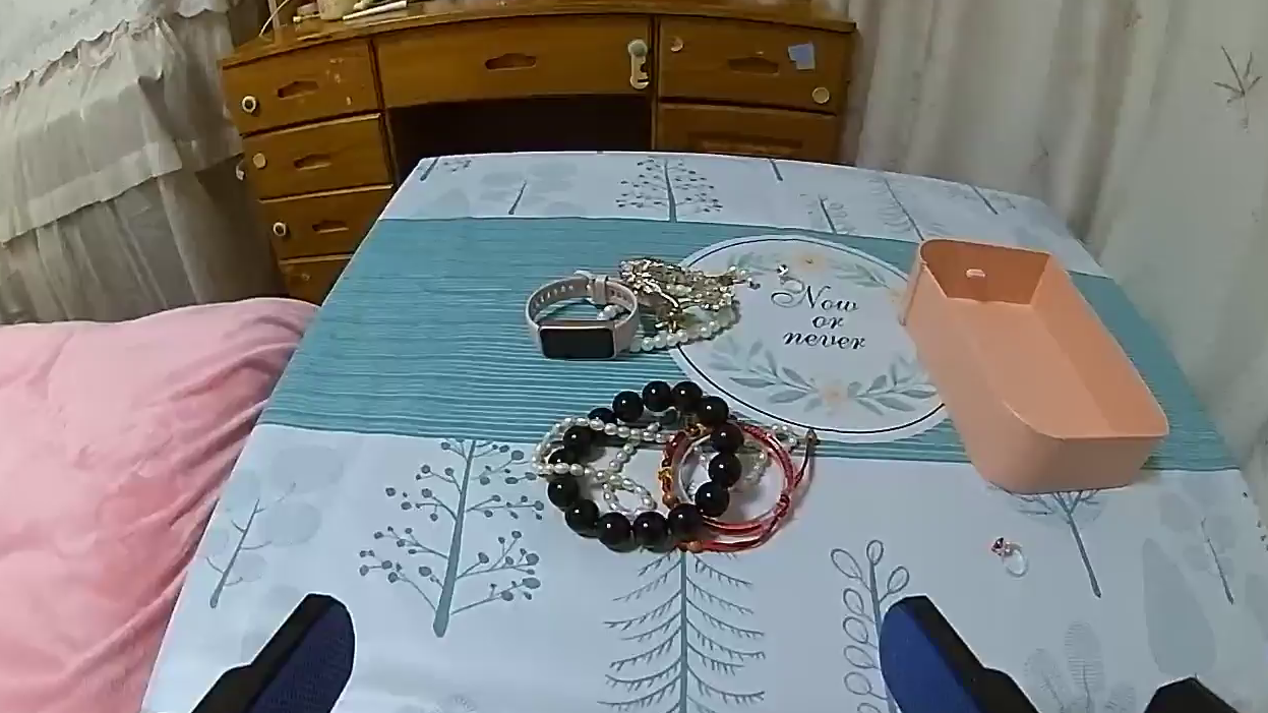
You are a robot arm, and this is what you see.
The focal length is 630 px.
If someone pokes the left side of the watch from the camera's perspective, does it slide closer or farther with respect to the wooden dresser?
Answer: farther
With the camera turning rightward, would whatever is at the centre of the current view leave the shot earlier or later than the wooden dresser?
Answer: later
